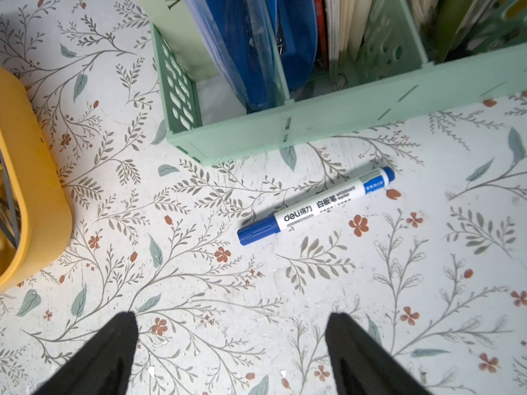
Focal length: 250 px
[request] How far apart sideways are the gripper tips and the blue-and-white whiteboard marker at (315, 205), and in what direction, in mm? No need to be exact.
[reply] Right: 72 mm
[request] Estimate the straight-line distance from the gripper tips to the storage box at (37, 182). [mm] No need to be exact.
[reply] 247 mm
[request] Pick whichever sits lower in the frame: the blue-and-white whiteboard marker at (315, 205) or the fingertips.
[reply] The fingertips
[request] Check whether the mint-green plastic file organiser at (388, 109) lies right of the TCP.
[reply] Yep
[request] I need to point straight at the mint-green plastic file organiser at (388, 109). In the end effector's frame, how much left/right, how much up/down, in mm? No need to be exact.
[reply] Right: 120 mm, then up: 51 mm
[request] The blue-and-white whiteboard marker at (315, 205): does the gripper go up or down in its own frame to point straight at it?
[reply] Down
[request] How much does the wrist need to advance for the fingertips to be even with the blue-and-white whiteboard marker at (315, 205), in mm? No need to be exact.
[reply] 129 mm
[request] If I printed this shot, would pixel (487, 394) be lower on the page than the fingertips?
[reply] Yep
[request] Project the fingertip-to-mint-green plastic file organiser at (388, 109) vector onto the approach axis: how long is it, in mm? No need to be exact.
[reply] 137 mm
